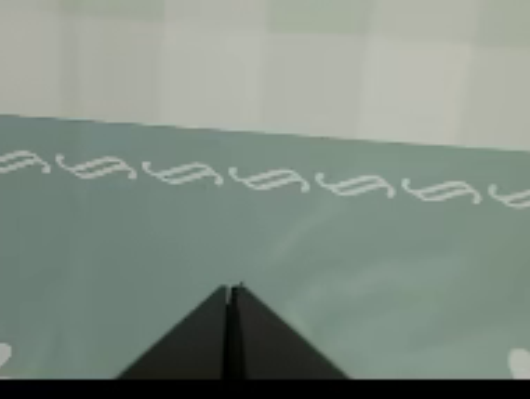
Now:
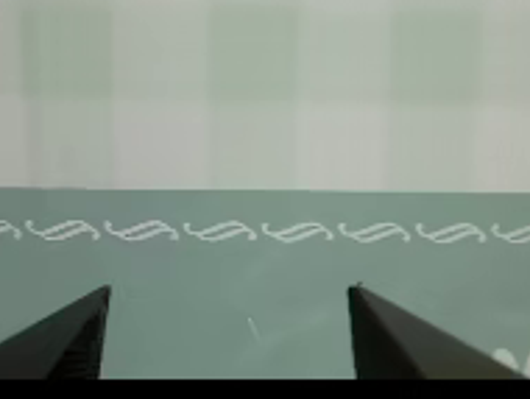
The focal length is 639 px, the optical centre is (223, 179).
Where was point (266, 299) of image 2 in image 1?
[314, 256]
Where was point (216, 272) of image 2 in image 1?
[261, 223]
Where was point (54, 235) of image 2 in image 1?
[85, 172]
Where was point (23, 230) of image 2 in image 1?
[53, 164]
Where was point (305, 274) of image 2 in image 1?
[359, 232]
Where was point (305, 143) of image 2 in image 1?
[374, 87]
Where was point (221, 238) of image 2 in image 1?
[270, 187]
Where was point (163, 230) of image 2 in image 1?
[206, 173]
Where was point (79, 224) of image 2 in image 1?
[114, 162]
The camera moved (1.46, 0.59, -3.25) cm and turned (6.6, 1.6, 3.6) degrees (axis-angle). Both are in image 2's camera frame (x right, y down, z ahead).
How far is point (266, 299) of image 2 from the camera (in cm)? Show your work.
Match in image 1: (314, 256)
Lens distortion: small
Corrected for the turn = (314, 256) rotated by (-6.6, -1.6, -3.6) degrees = (305, 326)
Shift in x = 305 - 266 = 39 px
Pixels from centre = 305 - 223 = 82 px
Depth = (focal length * move right - pixels from centre * move ahead) / shift = (639 * 1.46 - 82 * (-3.25)) / 39 = (932.94 - (-266.5)) / 39 = 1199.44 / 39 = 30.8 cm
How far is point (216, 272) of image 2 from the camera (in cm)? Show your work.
Match in image 1: (261, 223)
Lens distortion: small
Corrected for the turn = (261, 223) rotated by (-6.6, -1.6, -3.6) degrees = (249, 296)
Shift in x = 249 - 216 = 33 px
Pixels from centre = 249 - 223 = 26 px
Depth = (focal length * move right - pixels from centre * move ahead) / shift = (639 * 1.46 - 26 * (-3.25)) / 33 = (932.94 - (-84.5)) / 33 = 1017.44 / 33 = 30.8 cm
